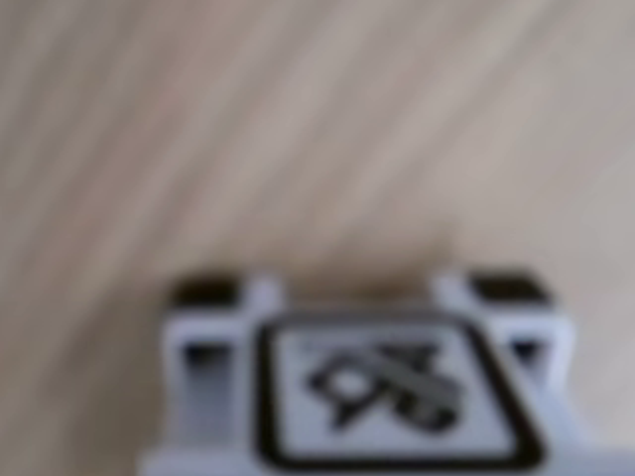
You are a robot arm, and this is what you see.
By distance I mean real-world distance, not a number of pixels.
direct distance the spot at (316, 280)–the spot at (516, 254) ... 3.1 centimeters.
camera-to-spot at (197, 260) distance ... 13.1 centimeters.
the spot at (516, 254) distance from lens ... 13.7 centimeters.
